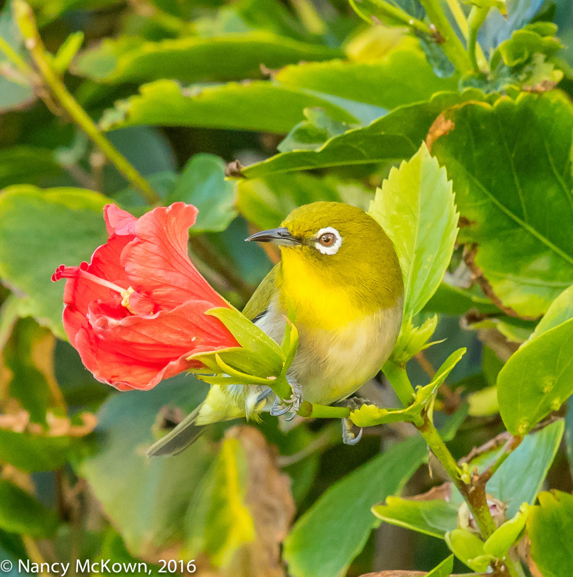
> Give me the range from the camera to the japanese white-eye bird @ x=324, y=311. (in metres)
0.314 m
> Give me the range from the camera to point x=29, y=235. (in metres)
0.437 m
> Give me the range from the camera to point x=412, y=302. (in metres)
0.287 m
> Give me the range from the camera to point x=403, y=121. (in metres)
0.333 m
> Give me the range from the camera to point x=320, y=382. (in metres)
0.322 m
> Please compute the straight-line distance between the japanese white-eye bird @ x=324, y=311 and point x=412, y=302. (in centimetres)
3.7 cm
